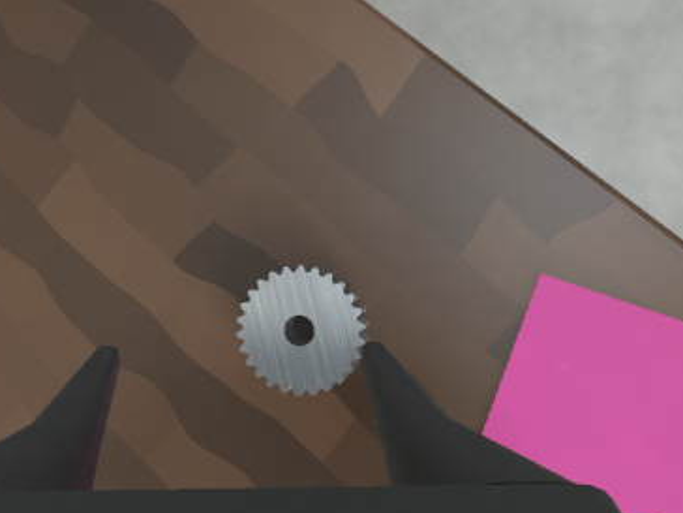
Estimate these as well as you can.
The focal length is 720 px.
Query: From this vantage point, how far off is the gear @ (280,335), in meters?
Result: 0.201 meters
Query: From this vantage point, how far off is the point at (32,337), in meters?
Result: 0.225 meters
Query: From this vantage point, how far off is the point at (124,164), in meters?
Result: 0.220 meters
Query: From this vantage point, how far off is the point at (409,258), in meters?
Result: 0.209 meters
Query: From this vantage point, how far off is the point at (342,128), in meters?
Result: 0.211 meters
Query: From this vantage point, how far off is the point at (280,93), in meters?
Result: 0.213 meters
